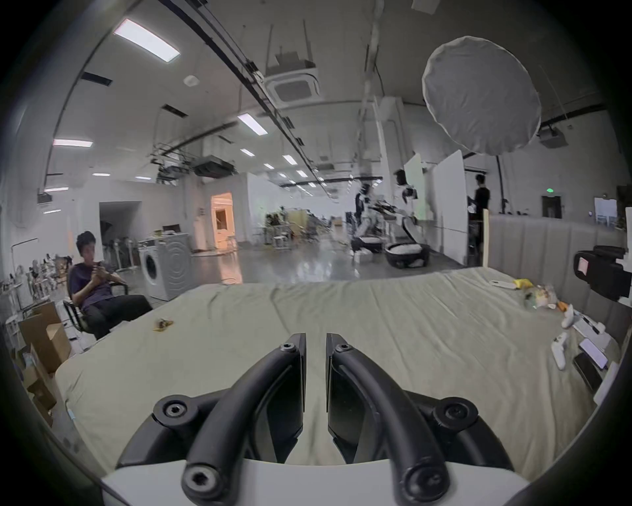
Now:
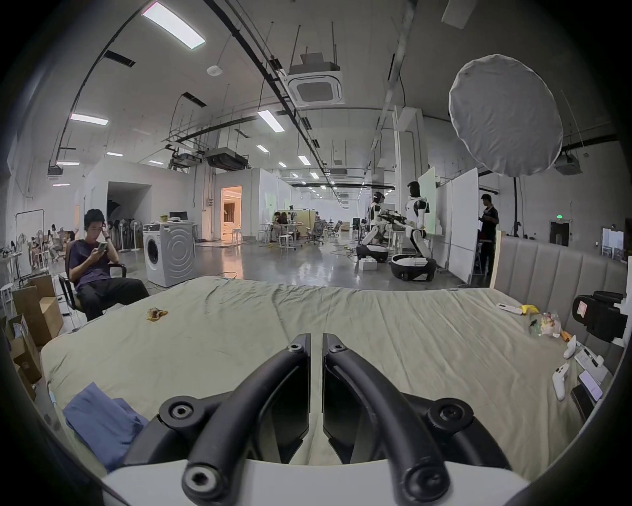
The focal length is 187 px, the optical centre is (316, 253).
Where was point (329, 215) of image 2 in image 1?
[321, 212]
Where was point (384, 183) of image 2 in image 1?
[372, 174]
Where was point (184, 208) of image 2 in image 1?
[177, 220]
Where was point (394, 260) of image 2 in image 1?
[388, 249]
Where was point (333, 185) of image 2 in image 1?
[321, 181]
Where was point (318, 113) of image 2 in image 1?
[299, 112]
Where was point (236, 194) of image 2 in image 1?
[226, 200]
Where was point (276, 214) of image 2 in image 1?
[268, 217]
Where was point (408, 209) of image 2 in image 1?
[396, 198]
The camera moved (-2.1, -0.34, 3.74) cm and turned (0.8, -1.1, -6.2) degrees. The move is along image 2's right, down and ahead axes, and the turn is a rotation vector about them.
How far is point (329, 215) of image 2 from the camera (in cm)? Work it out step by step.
Same point in image 1: (321, 212)
Lens distortion: small
With the camera's turn undone = (321, 212) rotated by (-0.8, 1.1, 6.2) degrees = (329, 216)
Shift in y = 216 - 215 = 1 px, too small to triangulate
Depth ≈ 743.6 cm
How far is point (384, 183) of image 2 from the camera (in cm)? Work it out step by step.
Same point in image 1: (372, 174)
Lens distortion: too large to triangulate
Depth ≈ 706.9 cm
